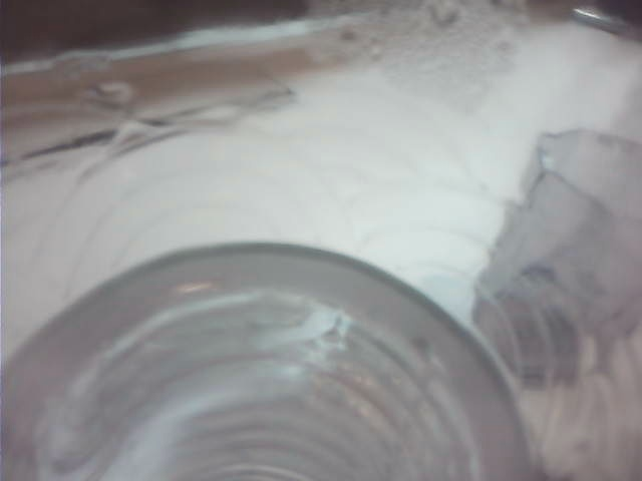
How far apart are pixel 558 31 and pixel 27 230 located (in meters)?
0.872

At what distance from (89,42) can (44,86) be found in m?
0.069

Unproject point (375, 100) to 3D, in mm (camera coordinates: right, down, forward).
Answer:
(47, -144, 466)

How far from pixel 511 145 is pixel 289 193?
0.767 ft

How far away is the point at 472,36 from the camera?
0.702m

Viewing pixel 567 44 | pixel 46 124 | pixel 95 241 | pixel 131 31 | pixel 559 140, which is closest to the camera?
pixel 559 140

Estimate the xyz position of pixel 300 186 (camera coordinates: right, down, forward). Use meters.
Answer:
(-0.021, -0.039, 0.326)

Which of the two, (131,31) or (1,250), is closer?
(1,250)

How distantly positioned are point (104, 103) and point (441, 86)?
0.352 m

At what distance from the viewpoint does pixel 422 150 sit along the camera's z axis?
0.395 m

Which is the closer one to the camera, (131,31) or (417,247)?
(417,247)

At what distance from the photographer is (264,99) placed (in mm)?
430

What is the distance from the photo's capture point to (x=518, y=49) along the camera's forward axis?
26.87 inches

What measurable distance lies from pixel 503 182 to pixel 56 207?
1.051ft

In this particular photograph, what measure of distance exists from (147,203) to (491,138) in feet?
1.030

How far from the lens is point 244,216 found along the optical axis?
0.290 m

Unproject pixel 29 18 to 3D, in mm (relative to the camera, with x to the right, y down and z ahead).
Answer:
(-242, -180, 365)

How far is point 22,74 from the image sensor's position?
1.285 feet

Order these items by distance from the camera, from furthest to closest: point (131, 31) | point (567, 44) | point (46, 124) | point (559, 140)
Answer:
point (567, 44) → point (131, 31) → point (46, 124) → point (559, 140)

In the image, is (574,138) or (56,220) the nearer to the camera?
(574,138)

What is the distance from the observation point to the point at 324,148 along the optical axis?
0.374 meters

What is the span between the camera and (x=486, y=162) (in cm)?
39.5

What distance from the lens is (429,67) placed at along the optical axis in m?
0.567
